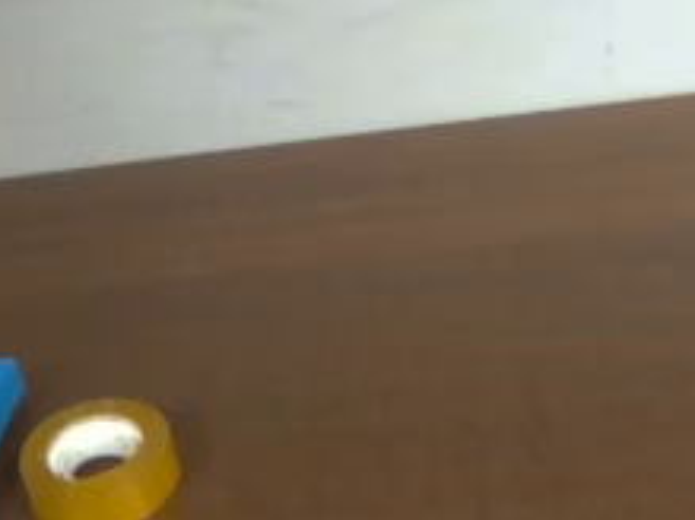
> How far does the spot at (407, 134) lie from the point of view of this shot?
24.3 inches from the camera.
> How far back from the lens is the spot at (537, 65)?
The depth is 24.1 inches.
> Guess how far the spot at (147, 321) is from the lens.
Its depth is about 18.6 inches.
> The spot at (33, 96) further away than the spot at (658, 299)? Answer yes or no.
yes
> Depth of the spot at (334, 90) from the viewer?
Around 24.3 inches.
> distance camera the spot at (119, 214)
The camera is 22.7 inches from the spot at (119, 214).
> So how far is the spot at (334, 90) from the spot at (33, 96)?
They're about 7.2 inches apart.
